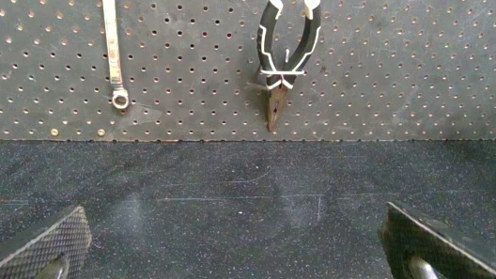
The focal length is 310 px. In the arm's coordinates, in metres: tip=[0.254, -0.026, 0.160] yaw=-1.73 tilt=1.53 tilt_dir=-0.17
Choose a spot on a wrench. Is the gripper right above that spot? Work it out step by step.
Wrench: at (109, 26)
Where the gripper would land: below the picture
Error right in the picture: about -0.133 m
Error up in the picture: about 0.233 m
Picture right, in the arm's axes = (cos(yaw), sin(yaw)) = (cos(-1.73), sin(-1.73)) = (-0.159, -0.987)
Picture up, in the arm's axes = (-sin(yaw), cos(yaw)) = (0.987, -0.159)
Move = error right * picture right + error up * picture up = -0.133 * (-0.159, -0.987) + 0.233 * (0.987, -0.159) = (0.251, 0.094) m
Goal = tip + move = (0.254, -0.026) + (0.251, 0.094) = (0.505, 0.068) m
Length of the move = sqrt(0.251^2 + 0.094^2) = 0.268 m
Lined up (within 0.02 m)? 0.268 >= 0.02, so no
